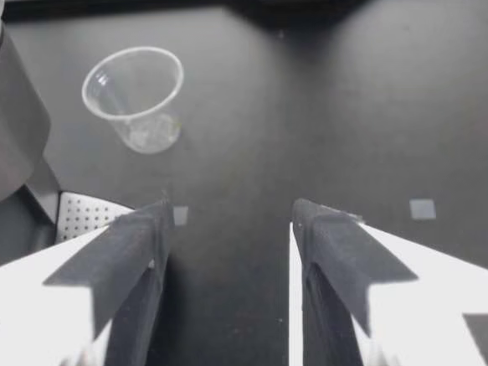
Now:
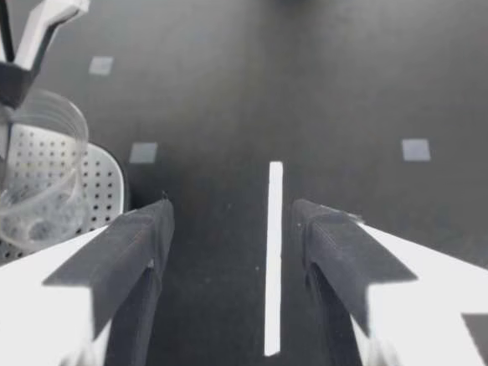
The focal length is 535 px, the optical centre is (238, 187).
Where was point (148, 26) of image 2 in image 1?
[179, 103]
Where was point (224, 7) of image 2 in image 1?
[247, 85]
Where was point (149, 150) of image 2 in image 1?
[181, 213]
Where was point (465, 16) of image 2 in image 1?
[464, 88]
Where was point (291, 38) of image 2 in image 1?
[307, 112]
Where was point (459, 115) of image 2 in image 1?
[462, 178]
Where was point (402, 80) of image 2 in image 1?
[408, 147]
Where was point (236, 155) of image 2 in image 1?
[259, 217]
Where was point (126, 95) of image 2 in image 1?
[160, 164]
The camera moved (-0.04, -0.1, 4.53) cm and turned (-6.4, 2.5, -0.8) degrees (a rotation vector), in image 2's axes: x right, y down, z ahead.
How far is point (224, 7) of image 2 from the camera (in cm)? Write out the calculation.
Match in image 1: (247, 85)
Lens distortion: small
With the camera's turn undone = (247, 85) rotated by (6.4, -2.5, 0.8) degrees = (225, 21)
Disparity in y = 21 - 7 = 14 px
Pixels from centre = 21 - 187 = -166 px
Depth = (focal length * move down - pixels from centre * move ahead) / disparity = (535 * (-0.1) - (-166) * 4.53) / 14 = (-53.5 - (-751.98)) / 14 = 698.48 / 14 = 49.9 cm
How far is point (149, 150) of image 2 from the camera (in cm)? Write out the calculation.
Match in image 1: (181, 213)
Lens distortion: small
With the camera's turn undone = (181, 213) rotated by (6.4, -2.5, 0.8) degrees = (157, 152)
Disparity in x = 157 - 149 = 8 px, too small to triangulate
Depth by eye: about 43.0 cm
